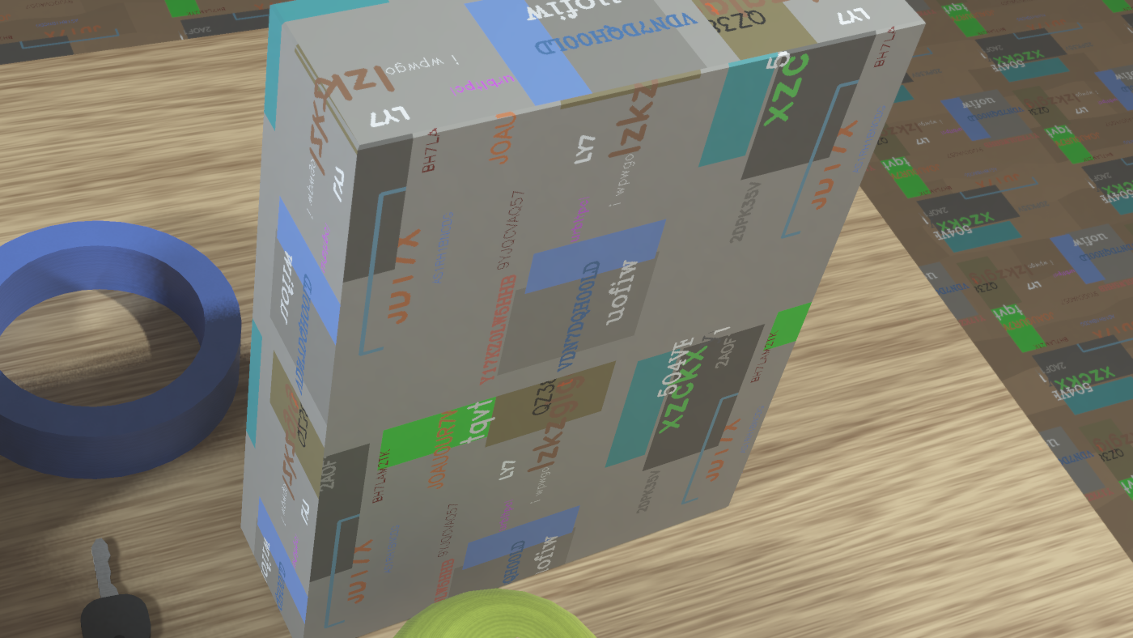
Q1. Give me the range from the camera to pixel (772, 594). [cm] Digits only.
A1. 61.8

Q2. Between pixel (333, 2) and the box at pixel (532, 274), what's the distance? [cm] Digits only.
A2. 9.1

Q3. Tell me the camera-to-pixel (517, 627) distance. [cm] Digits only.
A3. 50.5

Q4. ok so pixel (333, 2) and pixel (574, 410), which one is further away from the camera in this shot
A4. pixel (574, 410)

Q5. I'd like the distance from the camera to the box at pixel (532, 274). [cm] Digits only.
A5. 47.2

